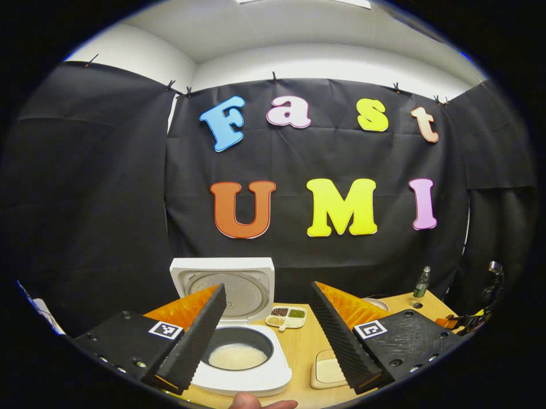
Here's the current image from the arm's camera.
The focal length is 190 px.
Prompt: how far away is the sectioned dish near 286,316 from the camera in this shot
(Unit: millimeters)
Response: approximately 572 mm

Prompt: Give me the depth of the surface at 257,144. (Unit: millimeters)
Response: approximately 838 mm

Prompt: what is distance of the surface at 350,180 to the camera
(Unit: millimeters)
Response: approximately 774 mm

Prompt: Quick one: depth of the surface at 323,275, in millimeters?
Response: approximately 755 mm

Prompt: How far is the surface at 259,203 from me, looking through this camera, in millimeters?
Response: approximately 825 mm

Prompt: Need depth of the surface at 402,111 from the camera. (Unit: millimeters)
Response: approximately 690 mm

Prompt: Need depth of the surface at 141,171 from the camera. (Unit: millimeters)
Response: approximately 678 mm

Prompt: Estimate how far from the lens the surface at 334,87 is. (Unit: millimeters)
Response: approximately 770 mm

